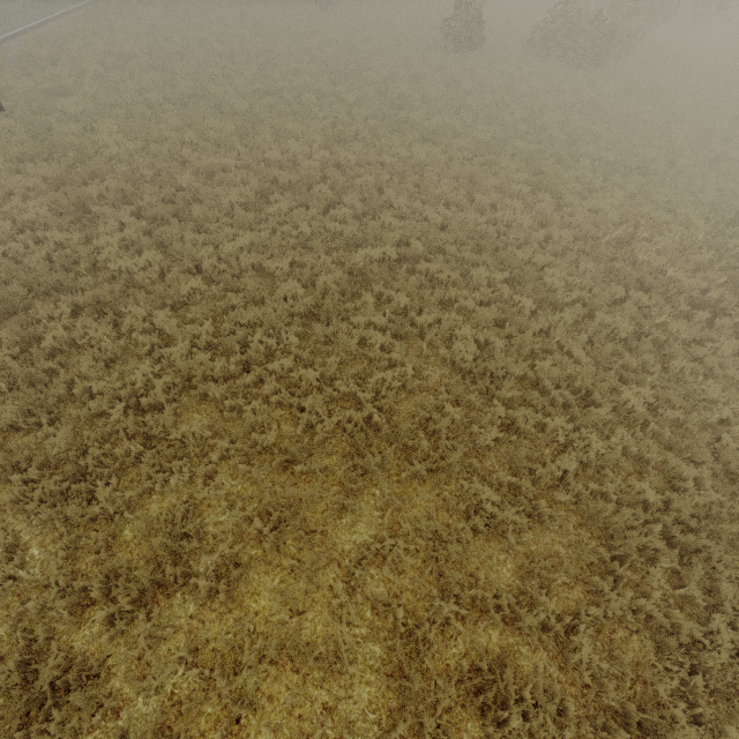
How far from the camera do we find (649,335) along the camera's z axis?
364 inches

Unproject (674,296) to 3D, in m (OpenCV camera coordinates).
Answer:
(8.07, -1.94, 9.77)

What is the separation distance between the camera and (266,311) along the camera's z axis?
7.91m

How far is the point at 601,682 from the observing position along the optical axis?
500 centimetres

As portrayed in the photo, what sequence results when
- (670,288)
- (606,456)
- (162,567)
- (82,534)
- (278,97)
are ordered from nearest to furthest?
(162,567) → (82,534) → (606,456) → (670,288) → (278,97)

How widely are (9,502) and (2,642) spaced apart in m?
1.87

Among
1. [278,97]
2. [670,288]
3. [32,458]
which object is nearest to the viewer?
[32,458]

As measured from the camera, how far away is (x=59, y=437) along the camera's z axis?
6039 mm

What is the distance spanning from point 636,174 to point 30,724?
21.5 metres

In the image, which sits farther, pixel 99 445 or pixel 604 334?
pixel 604 334

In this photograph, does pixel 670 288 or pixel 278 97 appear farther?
pixel 278 97

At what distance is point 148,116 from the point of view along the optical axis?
46.9ft

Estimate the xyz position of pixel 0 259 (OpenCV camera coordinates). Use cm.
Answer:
(-887, -265, 888)

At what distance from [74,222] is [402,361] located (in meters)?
9.75

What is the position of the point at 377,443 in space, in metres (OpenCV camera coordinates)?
(0.14, 1.41, 7.00)

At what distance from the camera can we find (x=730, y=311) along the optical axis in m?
9.48

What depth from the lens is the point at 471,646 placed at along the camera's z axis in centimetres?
523

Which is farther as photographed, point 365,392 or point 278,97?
point 278,97

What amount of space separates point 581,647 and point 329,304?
23.7 ft

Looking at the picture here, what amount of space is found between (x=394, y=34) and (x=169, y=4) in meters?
15.2

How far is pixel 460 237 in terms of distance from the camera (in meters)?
10.7

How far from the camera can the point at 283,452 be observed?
20.4 ft
